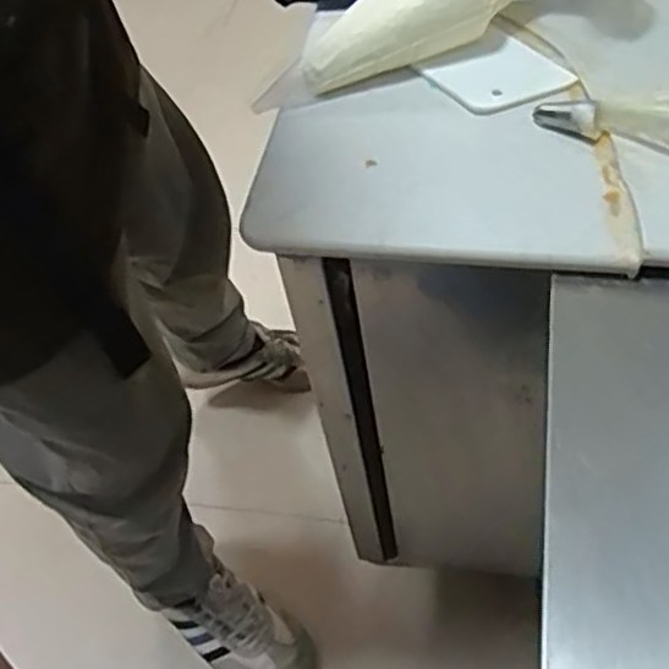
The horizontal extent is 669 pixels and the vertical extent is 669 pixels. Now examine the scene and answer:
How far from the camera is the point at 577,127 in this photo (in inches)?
18.79

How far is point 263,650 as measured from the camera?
1082 millimetres

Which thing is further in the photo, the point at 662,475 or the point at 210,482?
the point at 210,482

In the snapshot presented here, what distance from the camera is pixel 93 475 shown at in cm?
77.4

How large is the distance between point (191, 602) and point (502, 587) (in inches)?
16.70

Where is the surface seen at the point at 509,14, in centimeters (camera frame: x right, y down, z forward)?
(13.4, -24.6, 57.8)

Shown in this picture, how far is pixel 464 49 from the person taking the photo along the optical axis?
55.3cm

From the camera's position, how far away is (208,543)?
1124 millimetres

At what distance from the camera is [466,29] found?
534 millimetres

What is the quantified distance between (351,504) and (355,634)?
1.124 ft

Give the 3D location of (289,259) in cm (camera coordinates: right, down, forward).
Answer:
(-3.2, -5.4, 55.8)

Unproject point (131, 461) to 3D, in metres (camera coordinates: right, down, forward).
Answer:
(-0.191, 0.119, 0.764)

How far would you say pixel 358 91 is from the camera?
553mm

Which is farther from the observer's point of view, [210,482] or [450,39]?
[210,482]

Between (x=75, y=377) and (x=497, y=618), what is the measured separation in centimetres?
69.6

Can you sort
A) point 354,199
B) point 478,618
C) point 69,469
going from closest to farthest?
point 354,199
point 69,469
point 478,618

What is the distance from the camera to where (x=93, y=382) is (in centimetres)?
67.5

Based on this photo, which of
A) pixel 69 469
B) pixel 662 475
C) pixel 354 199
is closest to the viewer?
pixel 662 475

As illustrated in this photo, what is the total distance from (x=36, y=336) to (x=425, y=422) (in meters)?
0.343

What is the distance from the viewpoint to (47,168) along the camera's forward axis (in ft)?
1.896

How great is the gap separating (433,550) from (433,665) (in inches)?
8.63

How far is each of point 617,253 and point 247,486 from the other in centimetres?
92.3

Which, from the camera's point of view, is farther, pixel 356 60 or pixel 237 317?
pixel 237 317
